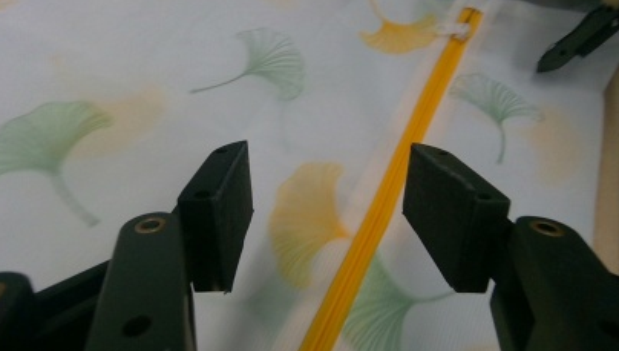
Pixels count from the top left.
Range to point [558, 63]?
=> Approximately 20 cm.
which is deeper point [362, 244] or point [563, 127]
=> point [563, 127]
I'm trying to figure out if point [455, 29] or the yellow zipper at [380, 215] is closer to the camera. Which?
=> It looks like the yellow zipper at [380, 215] is nearer.
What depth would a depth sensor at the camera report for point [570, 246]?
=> 7 cm.
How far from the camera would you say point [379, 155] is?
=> About 17 cm from the camera.
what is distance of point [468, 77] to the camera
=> Maybe 20 cm.
